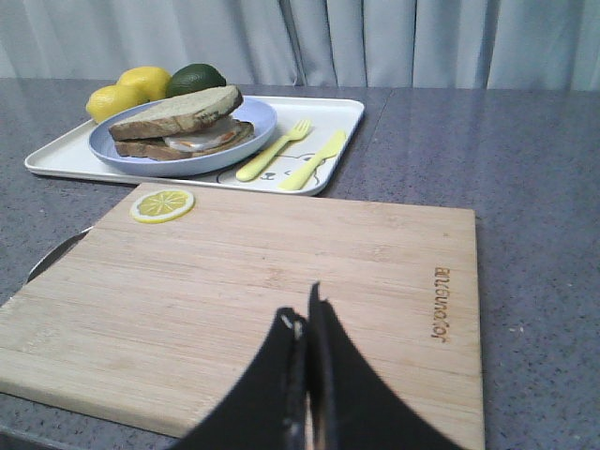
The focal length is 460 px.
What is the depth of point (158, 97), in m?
0.691
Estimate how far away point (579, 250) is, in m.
0.370
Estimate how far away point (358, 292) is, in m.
0.323
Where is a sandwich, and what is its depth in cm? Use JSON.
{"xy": [190, 126], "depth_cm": 48.9}
